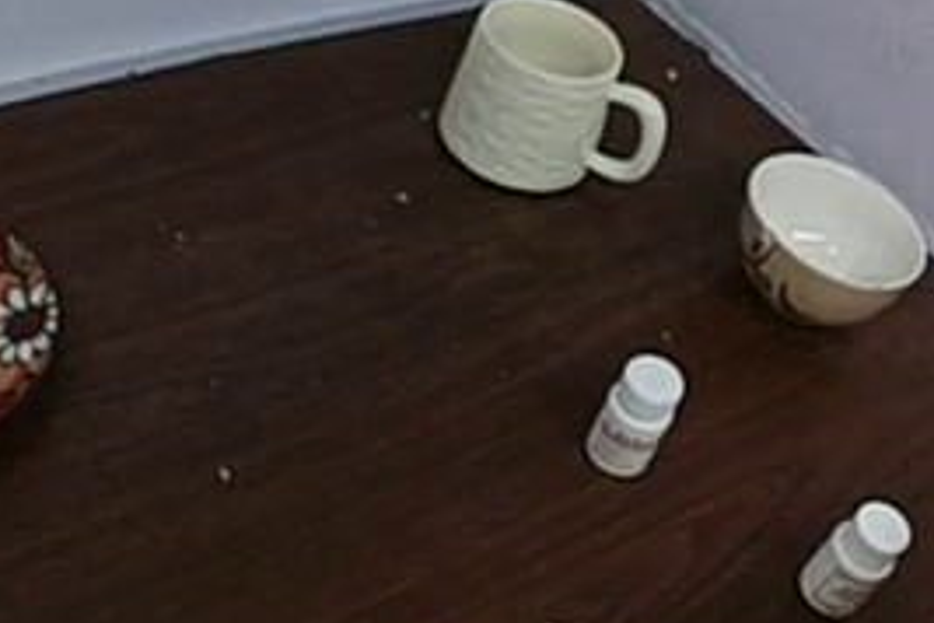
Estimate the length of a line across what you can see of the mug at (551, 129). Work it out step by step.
True span ≈ 11.7 cm
Endpoints: (528, 190), (596, 17)
Span in pixels = sqrt((596 - 528)^2 + (190 - 17)^2) = 186 px
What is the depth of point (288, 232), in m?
0.628
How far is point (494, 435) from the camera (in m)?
0.573
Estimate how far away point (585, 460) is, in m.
0.581
